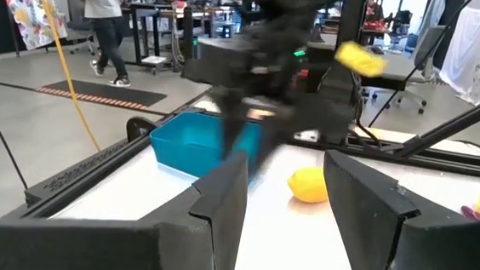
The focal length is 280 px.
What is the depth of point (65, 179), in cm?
88.7
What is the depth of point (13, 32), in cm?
417.5
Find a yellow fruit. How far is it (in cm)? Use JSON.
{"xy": [305, 181], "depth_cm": 41.8}
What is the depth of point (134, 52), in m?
4.41
